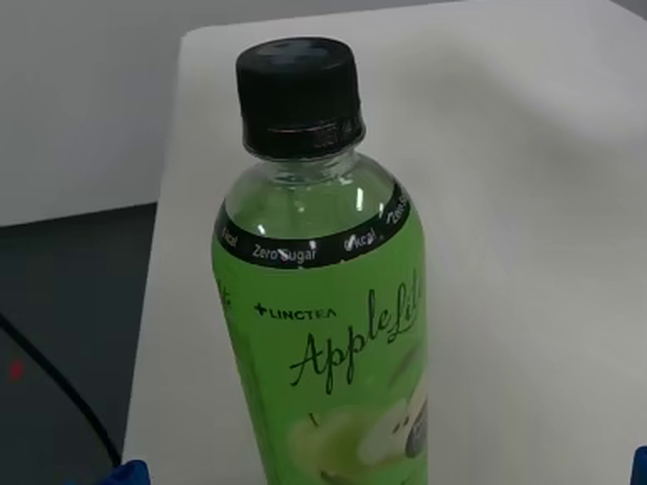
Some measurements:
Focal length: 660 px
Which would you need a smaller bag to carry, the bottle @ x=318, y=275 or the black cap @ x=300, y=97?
the black cap
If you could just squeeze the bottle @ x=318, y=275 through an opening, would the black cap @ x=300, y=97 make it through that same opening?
yes
